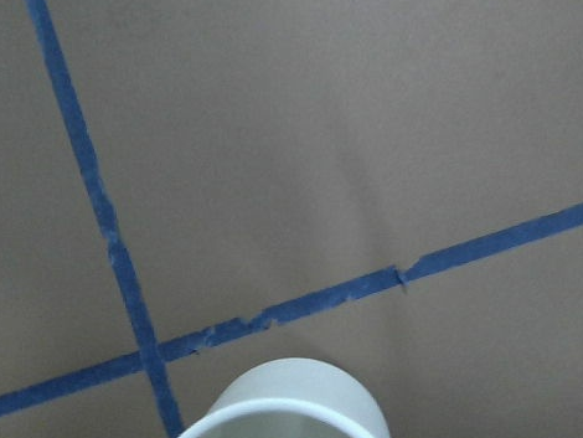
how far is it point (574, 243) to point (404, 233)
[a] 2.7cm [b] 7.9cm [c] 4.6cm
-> [b]
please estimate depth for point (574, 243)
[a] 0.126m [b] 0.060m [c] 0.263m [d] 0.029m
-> [c]
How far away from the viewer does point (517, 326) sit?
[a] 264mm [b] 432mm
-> [a]
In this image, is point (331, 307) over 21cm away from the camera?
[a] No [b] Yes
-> [b]
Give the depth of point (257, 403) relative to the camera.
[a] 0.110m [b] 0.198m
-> [b]
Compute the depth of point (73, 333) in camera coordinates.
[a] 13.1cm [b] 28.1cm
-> [b]
